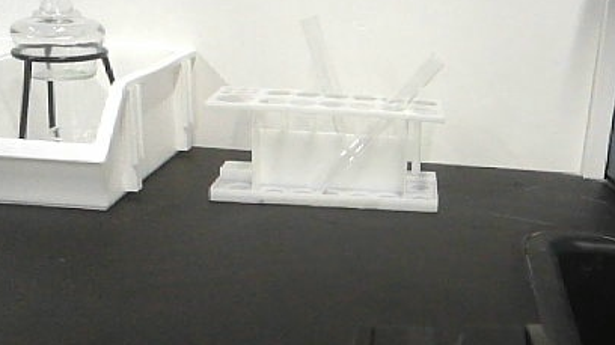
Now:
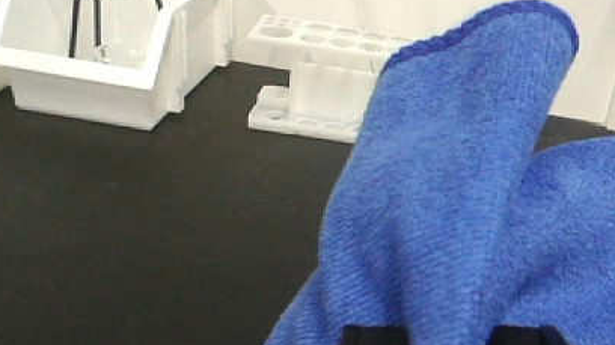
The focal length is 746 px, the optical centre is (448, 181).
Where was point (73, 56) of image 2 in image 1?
[22, 138]
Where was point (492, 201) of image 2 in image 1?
moved
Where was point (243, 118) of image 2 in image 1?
[205, 191]
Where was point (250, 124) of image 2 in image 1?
[213, 196]
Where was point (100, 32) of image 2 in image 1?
[53, 117]
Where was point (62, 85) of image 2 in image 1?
[9, 167]
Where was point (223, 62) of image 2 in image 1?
[184, 146]
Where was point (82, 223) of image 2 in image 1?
[26, 296]
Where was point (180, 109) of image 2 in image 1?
[137, 188]
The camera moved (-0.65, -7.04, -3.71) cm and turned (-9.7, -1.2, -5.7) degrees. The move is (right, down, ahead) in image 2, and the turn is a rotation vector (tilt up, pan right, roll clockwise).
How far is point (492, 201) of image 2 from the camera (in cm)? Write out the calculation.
Match in image 1: it moved, so can't triangulate
Depth by eye: about 11.5 cm
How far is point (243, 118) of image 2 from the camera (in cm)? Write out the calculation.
Match in image 1: (205, 191)
Lens distortion: small
With the camera's turn undone = (205, 191) rotated by (9.7, 1.2, 5.7) degrees = (225, 41)
Shift in y = 41 - 118 = -77 px
Pixels from centre = 41 - 181 = -140 px
Depth = (focal length * move down - pixels from centre * move ahead) / shift = (746 * (-7.04) - (-140) * (-3.71)) / (-77) = (-5251.84 - 519.4) / (-77) = -5771.24 / (-77) = 75.0 cm
